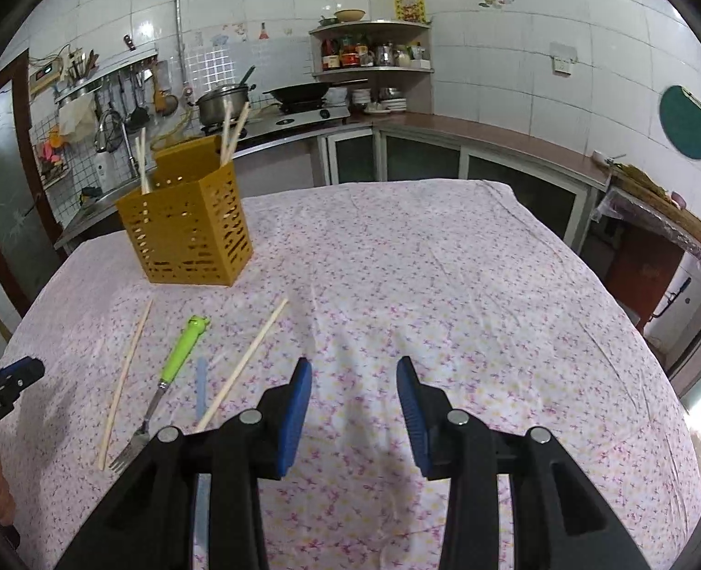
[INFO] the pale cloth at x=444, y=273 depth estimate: 0.302m
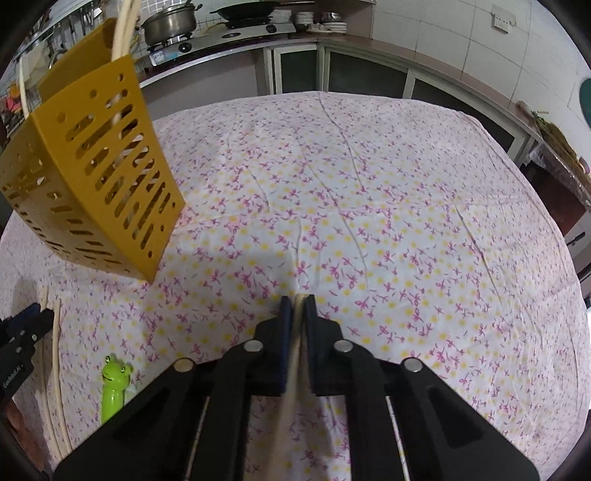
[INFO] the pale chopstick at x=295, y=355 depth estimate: 0.108m
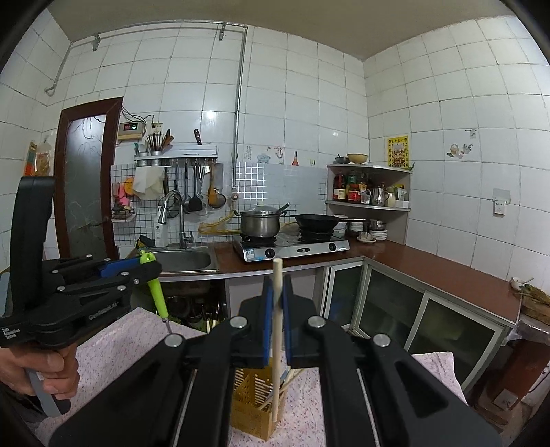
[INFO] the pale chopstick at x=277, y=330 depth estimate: 0.107m
